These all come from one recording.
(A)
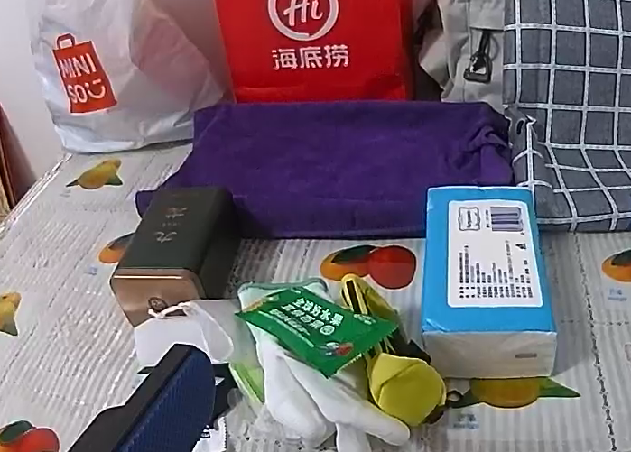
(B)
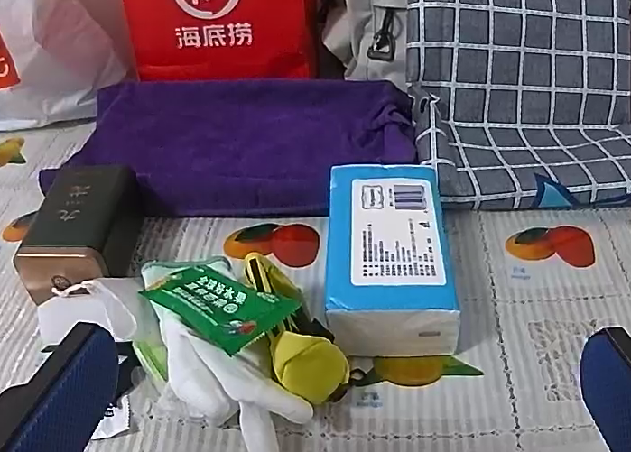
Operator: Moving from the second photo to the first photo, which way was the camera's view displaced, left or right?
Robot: left
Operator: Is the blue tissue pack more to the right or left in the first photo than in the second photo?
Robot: right
